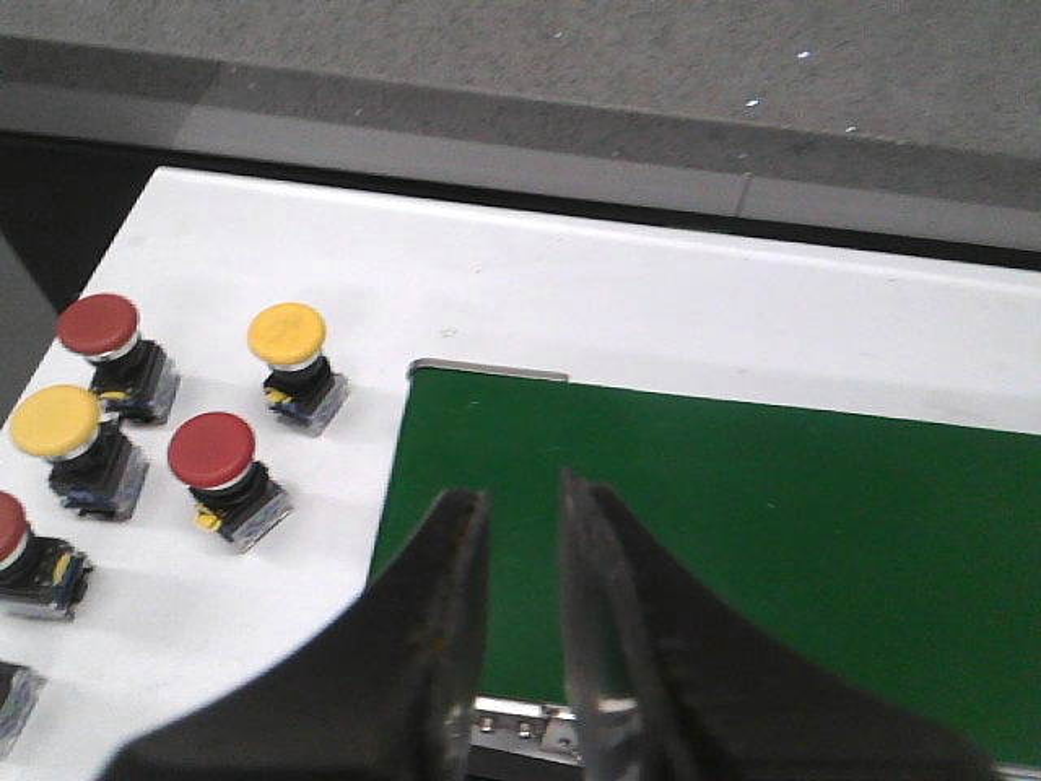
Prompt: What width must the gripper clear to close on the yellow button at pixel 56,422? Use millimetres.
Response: 37 millimetres

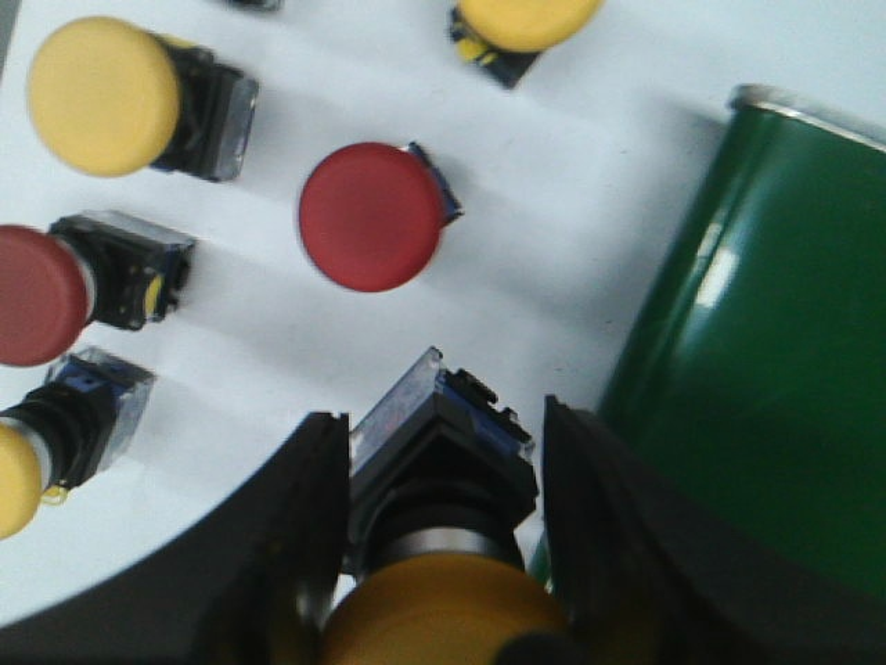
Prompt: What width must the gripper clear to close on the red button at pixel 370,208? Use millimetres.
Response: 37 millimetres

